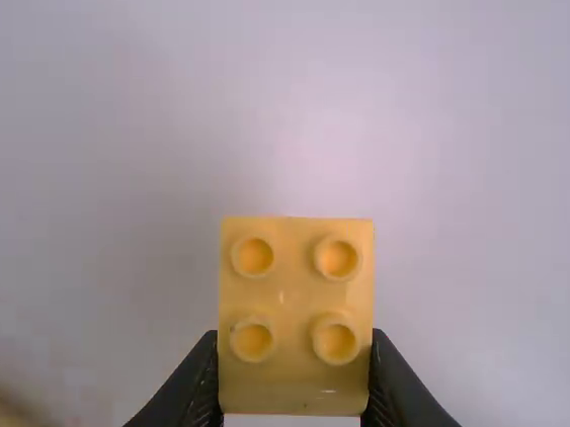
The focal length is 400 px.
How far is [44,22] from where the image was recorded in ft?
0.500

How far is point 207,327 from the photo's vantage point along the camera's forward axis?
176 mm

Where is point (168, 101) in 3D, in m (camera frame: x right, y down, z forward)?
(-0.048, -0.046, 0.163)

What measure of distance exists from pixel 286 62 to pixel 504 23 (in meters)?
0.105

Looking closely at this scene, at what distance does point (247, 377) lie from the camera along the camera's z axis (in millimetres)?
82

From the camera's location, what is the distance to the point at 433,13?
0.577 ft

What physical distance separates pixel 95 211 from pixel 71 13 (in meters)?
0.079

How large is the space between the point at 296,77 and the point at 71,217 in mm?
111

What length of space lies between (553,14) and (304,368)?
0.670ft

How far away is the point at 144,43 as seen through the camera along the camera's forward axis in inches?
6.26

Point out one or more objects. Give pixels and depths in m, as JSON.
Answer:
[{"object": "four-stud yellow block", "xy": [294, 297], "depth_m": 0.081}]

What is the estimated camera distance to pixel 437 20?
0.579 ft

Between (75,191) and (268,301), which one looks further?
(75,191)

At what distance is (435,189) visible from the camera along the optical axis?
0.185 meters

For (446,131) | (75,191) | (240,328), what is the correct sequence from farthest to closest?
(446,131) > (75,191) > (240,328)

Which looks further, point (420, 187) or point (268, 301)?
point (420, 187)

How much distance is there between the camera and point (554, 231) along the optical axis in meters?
0.198

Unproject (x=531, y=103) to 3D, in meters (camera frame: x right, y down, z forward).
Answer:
(0.118, -0.053, 0.188)
